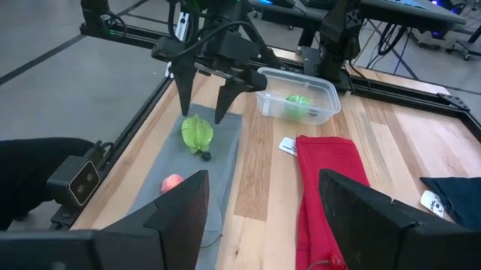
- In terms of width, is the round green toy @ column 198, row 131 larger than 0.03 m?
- yes
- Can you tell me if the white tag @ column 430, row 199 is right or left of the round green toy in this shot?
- right
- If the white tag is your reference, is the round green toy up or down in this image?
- up
